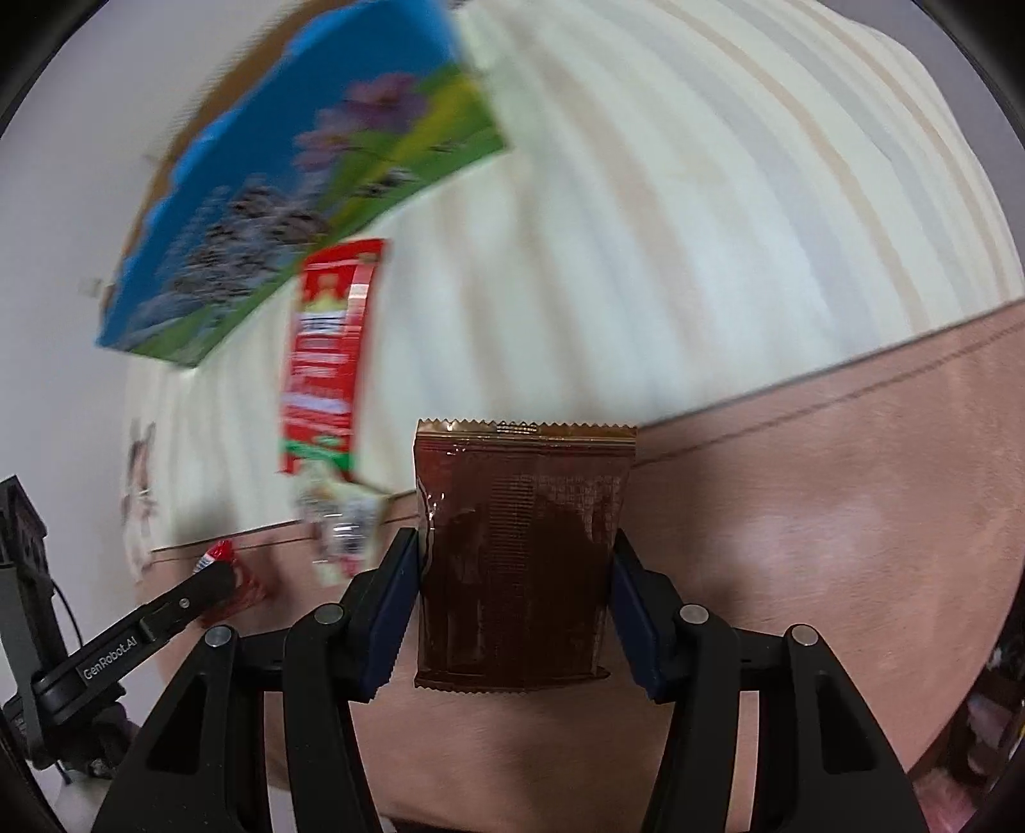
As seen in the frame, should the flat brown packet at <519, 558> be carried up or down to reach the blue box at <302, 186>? Up
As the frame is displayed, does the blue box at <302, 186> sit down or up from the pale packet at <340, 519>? Up
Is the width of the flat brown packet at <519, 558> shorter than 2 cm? No
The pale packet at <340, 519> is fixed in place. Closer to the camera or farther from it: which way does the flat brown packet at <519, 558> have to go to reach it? Farther
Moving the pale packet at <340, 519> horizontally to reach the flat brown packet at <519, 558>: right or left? Right
